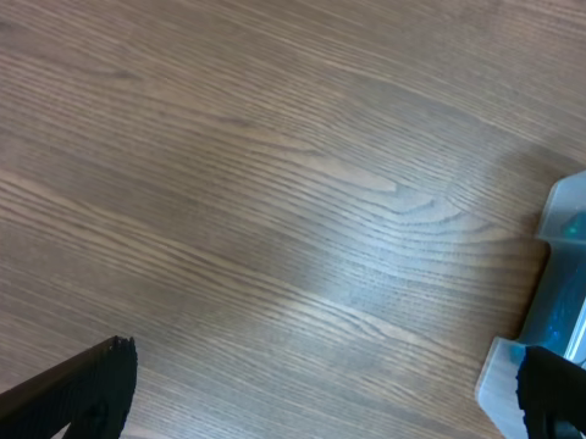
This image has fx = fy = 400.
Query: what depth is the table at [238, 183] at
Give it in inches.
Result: It's 14.3 in away.
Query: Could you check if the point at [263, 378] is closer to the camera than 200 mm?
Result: no
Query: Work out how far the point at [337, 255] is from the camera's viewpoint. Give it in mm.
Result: I'd say 361 mm.
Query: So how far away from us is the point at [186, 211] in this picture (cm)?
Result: Close to 36.1 cm.
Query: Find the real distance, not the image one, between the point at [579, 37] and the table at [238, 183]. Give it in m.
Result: approx 0.368 m
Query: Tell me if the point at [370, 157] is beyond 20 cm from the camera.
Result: yes
